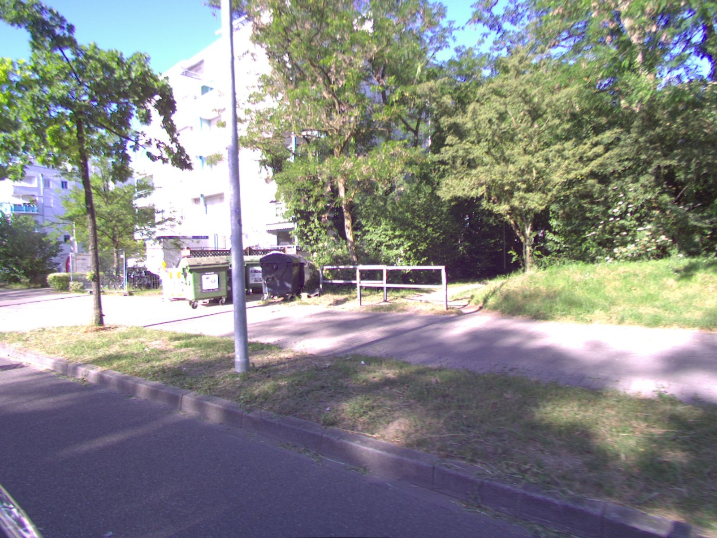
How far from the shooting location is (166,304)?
14452 mm

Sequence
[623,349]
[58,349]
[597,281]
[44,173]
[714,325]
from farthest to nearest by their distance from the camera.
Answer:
[44,173] → [597,281] → [58,349] → [714,325] → [623,349]

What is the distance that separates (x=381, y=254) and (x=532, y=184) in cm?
583

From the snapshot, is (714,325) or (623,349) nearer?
(623,349)

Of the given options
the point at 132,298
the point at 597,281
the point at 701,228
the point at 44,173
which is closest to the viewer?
the point at 597,281

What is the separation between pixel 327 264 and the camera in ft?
52.7

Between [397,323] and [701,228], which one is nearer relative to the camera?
[397,323]

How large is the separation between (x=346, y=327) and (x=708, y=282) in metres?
7.14

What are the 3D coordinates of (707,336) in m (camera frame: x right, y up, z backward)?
(4.93, -0.93, -6.48)

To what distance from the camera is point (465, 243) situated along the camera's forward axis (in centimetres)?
2261

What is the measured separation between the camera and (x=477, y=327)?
804 centimetres

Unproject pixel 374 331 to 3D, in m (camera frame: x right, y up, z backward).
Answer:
(0.29, -1.10, -8.08)

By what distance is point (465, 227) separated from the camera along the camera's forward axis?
68.8 ft

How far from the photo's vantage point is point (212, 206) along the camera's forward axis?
33551mm

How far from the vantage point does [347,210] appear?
15.7 m

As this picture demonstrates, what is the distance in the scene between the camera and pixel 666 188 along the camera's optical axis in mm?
13416

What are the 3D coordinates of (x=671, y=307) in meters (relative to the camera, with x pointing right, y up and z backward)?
(5.46, -0.66, -7.99)

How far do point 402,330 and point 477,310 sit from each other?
288 centimetres

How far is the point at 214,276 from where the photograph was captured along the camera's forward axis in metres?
13.1

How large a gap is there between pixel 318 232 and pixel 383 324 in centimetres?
971

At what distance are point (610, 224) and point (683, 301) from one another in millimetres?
6346

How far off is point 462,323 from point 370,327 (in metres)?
1.70

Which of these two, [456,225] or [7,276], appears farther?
[7,276]
